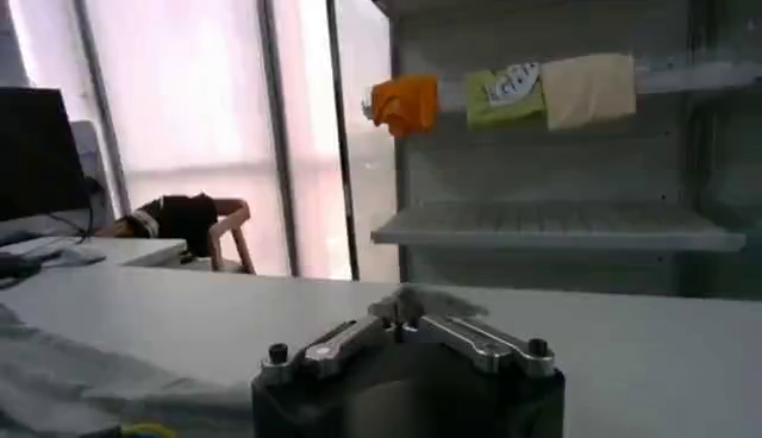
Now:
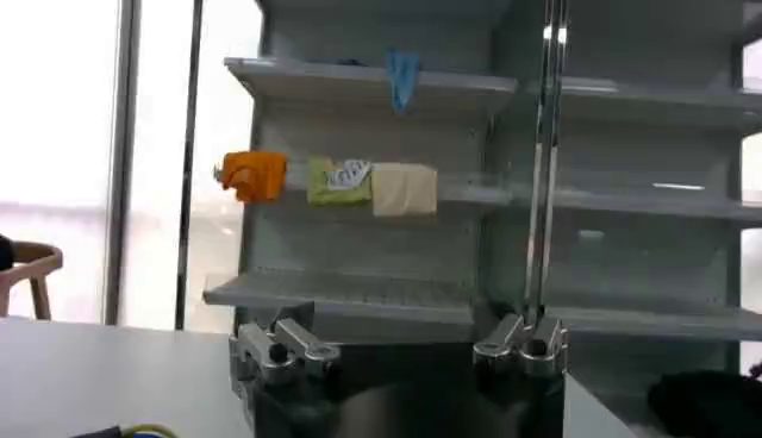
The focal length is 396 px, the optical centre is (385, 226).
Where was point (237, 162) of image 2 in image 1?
[385, 94]
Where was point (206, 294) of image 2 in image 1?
[373, 234]
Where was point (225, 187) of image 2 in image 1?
[377, 123]
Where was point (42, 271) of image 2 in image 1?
[237, 223]
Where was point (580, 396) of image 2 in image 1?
out of view
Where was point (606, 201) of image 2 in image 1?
out of view
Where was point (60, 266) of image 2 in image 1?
[248, 216]
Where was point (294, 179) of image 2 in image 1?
[449, 101]
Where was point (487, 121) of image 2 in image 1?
out of view
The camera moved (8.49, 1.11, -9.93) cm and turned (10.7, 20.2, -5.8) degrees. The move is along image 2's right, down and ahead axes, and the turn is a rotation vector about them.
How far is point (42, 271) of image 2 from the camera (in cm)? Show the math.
Match in image 1: (237, 223)
Lens distortion: small
Corrected for the turn = (237, 223) rotated by (-10.7, -20.2, 5.8) degrees = (38, 279)
Parallax in y = 279 - 271 = 8 px, too small to triangulate
Estimated depth: about 144.2 cm
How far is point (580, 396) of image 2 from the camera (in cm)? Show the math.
Match in image 1: out of view, so can't triangulate
Estimated depth: about 50.2 cm
